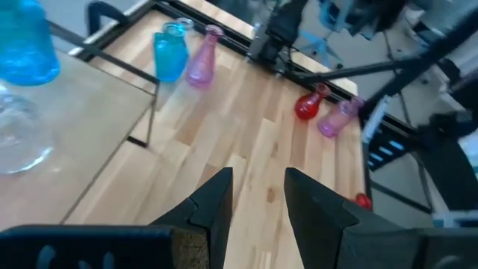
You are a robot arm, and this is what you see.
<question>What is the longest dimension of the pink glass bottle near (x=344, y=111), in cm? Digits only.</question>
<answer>12.9</answer>
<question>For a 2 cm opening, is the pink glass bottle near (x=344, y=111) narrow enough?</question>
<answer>no</answer>
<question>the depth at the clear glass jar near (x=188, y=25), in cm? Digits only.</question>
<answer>56.5</answer>
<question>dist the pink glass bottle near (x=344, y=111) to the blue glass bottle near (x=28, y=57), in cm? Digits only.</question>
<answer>62.2</answer>
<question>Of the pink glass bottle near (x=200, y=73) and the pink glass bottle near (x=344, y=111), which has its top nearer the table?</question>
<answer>pink glass bottle near (x=344, y=111)</answer>
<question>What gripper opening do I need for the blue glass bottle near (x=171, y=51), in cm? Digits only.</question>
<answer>6.8</answer>
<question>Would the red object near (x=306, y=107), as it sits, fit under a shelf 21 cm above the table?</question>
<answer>yes</answer>
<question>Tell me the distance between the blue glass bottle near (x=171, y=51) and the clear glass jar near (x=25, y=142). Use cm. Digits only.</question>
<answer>33.9</answer>
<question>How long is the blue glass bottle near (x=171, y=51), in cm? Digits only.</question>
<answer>12.7</answer>
